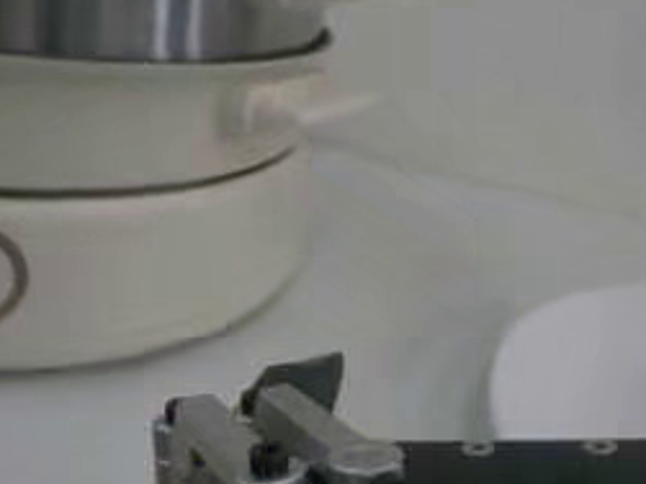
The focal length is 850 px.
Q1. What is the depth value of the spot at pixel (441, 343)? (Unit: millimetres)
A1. Roughly 482 mm from the viewpoint.

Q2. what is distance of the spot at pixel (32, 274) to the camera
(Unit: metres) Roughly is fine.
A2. Somewhere near 0.39 m.

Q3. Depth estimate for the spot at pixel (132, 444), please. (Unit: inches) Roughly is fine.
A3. It's 15 in away.

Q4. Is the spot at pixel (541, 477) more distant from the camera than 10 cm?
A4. yes

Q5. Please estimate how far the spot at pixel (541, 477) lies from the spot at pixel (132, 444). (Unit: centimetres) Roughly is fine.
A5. The distance is about 26 cm.

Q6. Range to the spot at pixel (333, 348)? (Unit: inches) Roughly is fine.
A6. 18 in.

